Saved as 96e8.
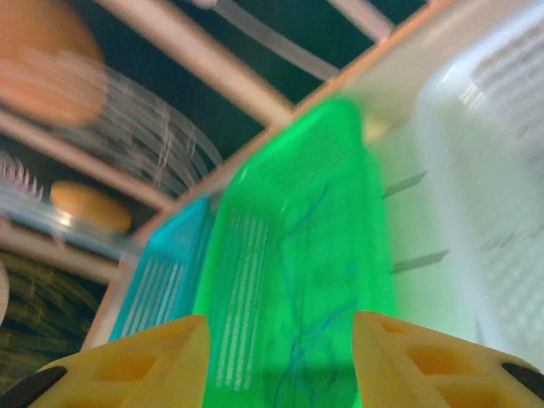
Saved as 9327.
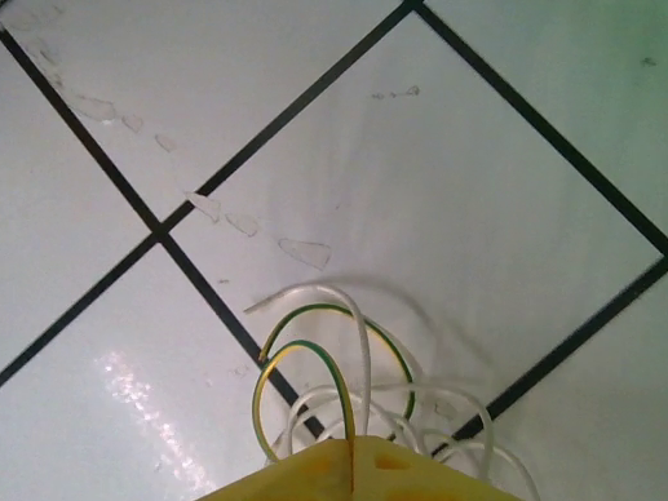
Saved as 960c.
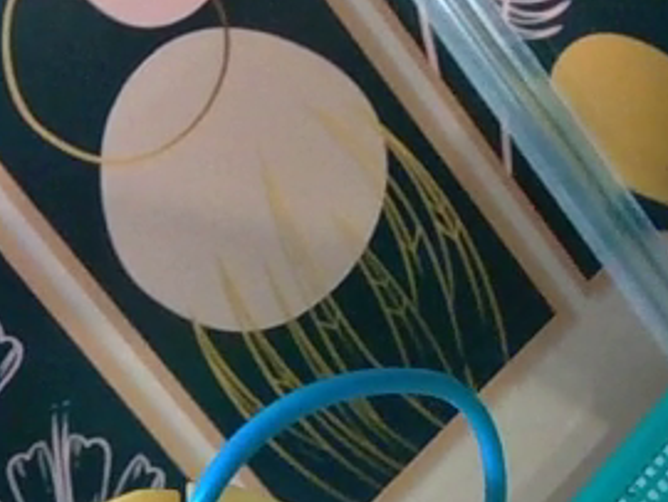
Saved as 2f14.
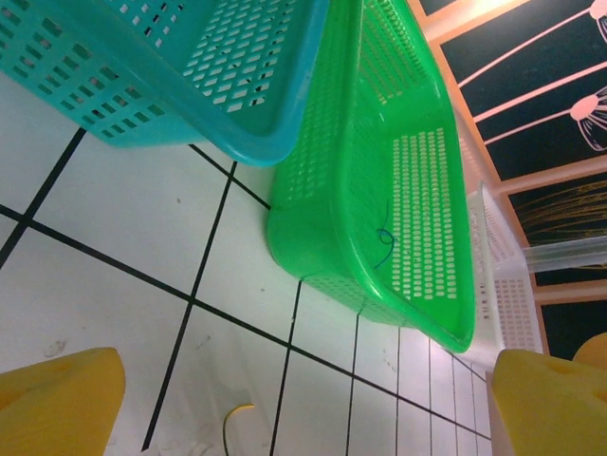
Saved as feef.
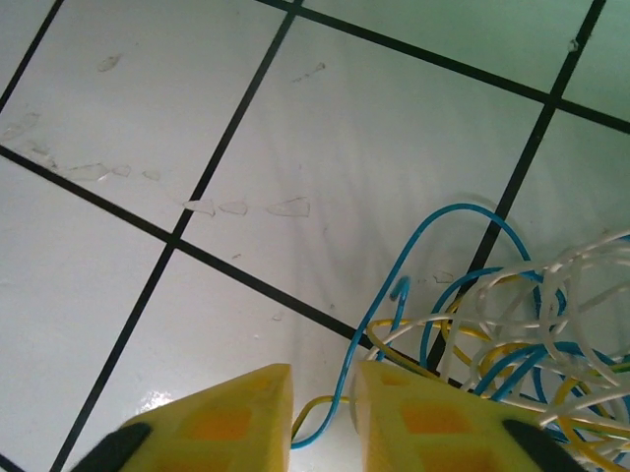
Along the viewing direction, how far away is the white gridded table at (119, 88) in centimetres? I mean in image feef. 15.6 cm
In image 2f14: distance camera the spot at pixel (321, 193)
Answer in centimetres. 25.8 cm
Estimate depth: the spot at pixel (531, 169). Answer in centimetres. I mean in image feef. 12.8 cm
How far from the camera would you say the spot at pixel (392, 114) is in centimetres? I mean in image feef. 13.8 cm
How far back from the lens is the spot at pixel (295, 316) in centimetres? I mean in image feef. 13.3 cm
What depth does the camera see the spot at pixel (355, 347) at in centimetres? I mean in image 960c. 86.1 cm
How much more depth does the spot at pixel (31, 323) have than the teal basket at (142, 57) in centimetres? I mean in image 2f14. 5.0 cm
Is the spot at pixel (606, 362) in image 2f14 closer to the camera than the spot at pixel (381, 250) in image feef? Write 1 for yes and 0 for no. 0
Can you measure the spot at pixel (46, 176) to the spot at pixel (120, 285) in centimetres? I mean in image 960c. 10.5 cm
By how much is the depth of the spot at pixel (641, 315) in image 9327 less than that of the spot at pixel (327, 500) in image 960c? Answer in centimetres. 72.4 cm
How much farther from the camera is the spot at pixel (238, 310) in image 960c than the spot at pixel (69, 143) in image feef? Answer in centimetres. 65.8 cm
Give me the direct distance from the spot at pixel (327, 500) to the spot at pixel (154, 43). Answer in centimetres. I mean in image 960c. 41.0 cm
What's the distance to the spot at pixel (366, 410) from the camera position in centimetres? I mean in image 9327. 12.9 cm
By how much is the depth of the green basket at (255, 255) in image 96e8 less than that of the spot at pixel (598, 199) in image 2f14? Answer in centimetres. 17.8 cm
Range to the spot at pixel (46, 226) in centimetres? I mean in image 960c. 74.1 cm
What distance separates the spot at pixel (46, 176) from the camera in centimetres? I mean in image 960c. 73.9 cm
